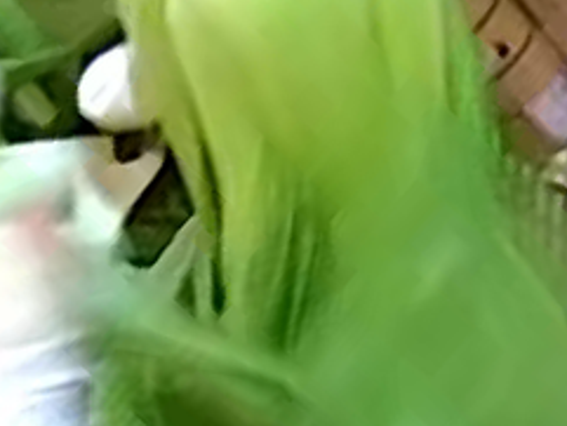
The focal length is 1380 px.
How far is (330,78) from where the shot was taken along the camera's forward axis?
25.9 cm

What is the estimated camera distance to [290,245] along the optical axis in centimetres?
27.3

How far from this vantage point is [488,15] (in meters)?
0.33

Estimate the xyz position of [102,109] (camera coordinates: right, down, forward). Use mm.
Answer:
(-39, -22, 302)

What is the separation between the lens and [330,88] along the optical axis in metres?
0.26

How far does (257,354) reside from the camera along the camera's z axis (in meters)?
0.27

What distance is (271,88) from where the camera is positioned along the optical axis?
0.26 meters

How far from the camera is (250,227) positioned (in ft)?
0.91

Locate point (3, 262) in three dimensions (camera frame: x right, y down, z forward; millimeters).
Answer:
(-47, 8, 240)

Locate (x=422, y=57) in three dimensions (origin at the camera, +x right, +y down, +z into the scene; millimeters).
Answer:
(26, -29, 260)

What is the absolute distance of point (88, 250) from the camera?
256 millimetres

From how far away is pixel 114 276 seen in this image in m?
0.26

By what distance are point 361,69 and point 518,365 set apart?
63 millimetres

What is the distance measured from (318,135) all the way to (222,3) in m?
0.03
